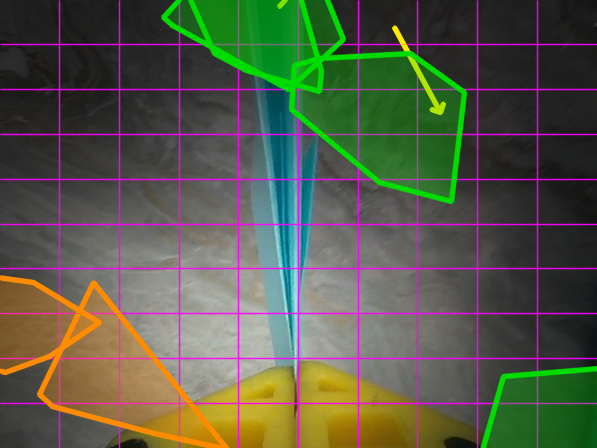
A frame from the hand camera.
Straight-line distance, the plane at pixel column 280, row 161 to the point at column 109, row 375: 19cm.
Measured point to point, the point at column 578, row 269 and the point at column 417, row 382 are 13cm apart.
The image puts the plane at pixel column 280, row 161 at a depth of 9cm.
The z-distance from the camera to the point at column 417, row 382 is 26cm.
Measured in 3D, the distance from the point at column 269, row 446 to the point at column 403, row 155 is 25cm.
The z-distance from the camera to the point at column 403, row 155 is 29cm.
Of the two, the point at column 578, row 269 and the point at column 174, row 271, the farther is the point at column 578, row 269.
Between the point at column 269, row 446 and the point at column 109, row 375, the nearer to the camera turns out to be the point at column 269, row 446.
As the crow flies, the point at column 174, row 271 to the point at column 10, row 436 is 11cm.
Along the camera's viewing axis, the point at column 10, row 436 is 22cm out.
